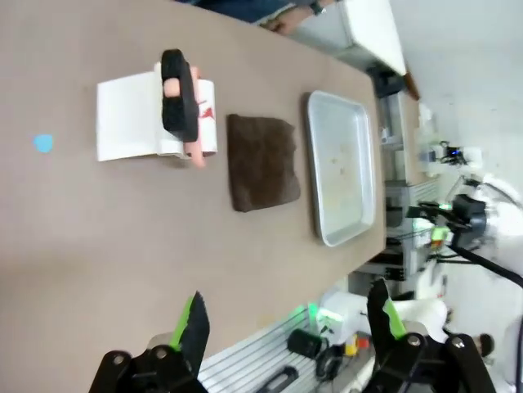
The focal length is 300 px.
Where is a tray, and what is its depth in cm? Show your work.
Location: (341, 171)
Edge pixels: (336, 96), (348, 239)
Size in pixels = sqrt((348 - 336)^2 + (239 - 96)^2) = 144 px
Physical size ≈ 36.0 cm
Distance = focal length * physical size / size in pixels = 300 * 36.0 / 144 = 75.0 cm
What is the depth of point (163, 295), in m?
0.397
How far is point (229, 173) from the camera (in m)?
0.484
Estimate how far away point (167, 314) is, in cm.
40.0
